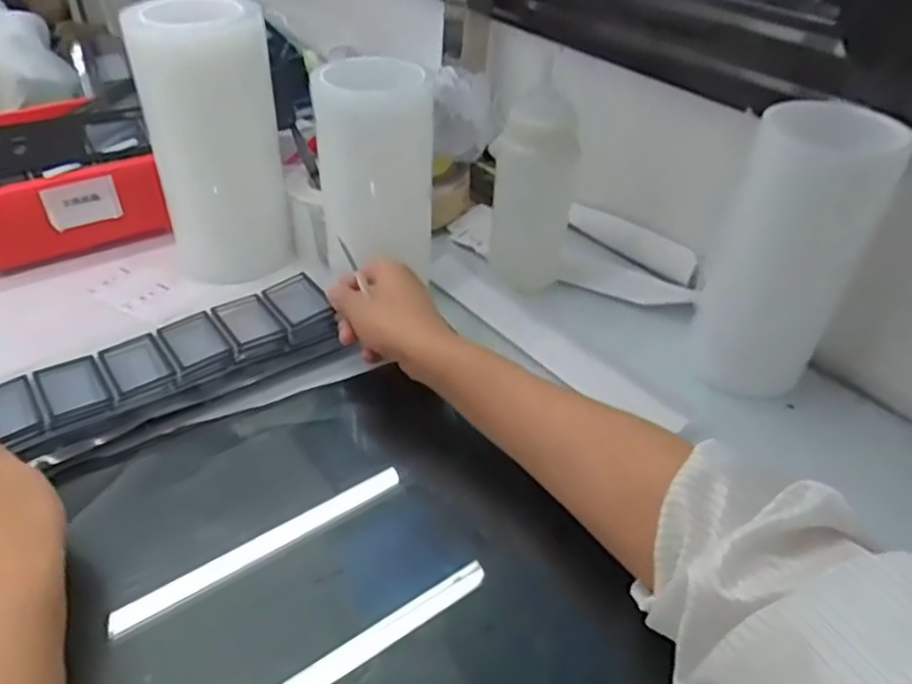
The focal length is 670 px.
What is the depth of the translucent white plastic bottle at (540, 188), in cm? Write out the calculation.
Edge pixels: (540, 84), (532, 293)
Physical span: about 19.1 cm
Apparent span = sqrt((540 - 532)^2 + (293 - 84)^2) = 209 px
Distance from the camera = focal length * physical span / apparent span = 670 * 19.1 / 209 = 61.2 cm
